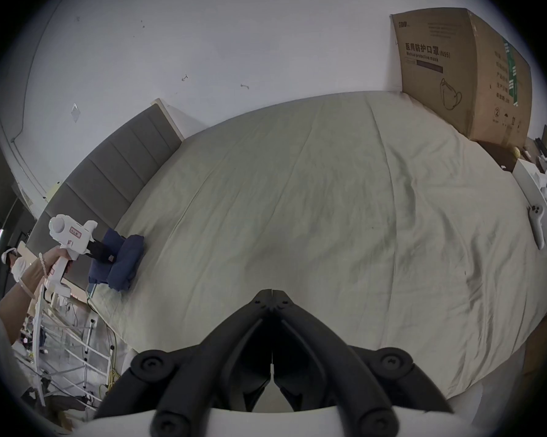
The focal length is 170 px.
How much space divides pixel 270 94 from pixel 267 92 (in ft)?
0.065

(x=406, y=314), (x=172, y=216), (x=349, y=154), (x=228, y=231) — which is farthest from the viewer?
(x=172, y=216)

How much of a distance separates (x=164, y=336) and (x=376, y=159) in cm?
57.0

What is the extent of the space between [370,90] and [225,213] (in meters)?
1.015

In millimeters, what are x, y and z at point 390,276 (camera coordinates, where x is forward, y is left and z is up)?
(195, -160, -79)

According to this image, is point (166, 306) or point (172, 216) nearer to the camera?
point (166, 306)

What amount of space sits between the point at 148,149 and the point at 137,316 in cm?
91.9

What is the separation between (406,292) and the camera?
173 millimetres

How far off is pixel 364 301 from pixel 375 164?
0.289 m

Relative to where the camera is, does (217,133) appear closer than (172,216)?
No

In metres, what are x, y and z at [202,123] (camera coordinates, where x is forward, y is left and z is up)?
(1.012, 0.480, 0.650)

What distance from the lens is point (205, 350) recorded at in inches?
1.96

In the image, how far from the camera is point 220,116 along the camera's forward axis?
0.969 m

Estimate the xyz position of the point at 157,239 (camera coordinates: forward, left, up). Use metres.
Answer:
(0.408, 0.317, -0.057)

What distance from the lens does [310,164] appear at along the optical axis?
395 mm

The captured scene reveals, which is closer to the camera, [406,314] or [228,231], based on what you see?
[406,314]

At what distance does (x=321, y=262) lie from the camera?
0.796 ft

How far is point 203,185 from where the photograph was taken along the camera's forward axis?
494mm

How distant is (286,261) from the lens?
262mm

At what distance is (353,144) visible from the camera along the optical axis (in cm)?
40.0

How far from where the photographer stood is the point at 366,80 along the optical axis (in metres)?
0.665

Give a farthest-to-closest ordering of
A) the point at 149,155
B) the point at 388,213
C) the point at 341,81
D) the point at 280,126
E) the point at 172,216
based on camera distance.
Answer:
the point at 149,155, the point at 341,81, the point at 280,126, the point at 172,216, the point at 388,213

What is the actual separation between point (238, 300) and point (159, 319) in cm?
18.3
